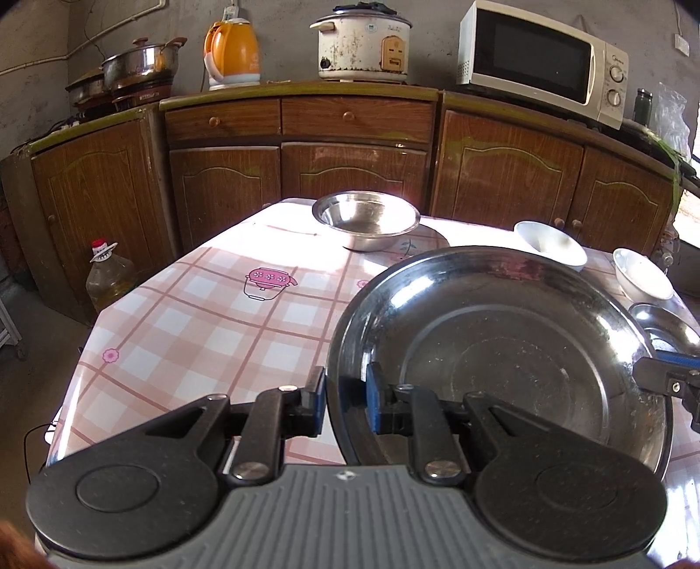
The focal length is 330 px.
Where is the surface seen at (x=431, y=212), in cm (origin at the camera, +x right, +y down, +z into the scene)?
(21.1, -22.1, 79.7)

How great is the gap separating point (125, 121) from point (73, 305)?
26.47 inches

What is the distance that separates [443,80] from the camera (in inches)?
37.54

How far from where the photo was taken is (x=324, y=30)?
0.69m

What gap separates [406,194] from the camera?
788mm

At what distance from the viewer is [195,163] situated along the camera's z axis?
81.2 cm

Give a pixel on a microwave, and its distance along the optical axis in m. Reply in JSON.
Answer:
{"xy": [543, 66], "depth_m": 0.554}

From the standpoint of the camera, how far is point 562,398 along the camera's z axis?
16.1 cm

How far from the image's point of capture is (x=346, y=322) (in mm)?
178

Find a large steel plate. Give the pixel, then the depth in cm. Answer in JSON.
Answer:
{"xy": [503, 359], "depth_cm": 18.5}

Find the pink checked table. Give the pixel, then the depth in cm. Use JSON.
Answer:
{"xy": [210, 315], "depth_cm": 35.4}

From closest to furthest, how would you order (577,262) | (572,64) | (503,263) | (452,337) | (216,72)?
(452,337) < (503,263) < (577,262) < (572,64) < (216,72)

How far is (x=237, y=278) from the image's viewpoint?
1.359 feet

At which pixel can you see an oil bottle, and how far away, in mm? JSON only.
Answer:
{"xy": [107, 276], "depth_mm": 750}

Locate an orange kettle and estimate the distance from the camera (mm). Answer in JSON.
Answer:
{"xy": [232, 55], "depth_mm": 714}

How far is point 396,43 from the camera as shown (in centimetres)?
68.8

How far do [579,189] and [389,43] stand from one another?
63.5 centimetres

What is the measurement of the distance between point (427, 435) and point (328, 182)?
801mm

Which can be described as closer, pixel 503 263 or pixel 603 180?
pixel 503 263

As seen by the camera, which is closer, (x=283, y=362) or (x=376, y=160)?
(x=283, y=362)

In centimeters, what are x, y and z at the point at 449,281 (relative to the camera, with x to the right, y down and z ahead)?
(7.0, -1.3, 22.2)

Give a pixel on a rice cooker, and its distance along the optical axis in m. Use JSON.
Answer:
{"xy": [363, 44], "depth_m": 0.674}

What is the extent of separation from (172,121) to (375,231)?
0.71 m
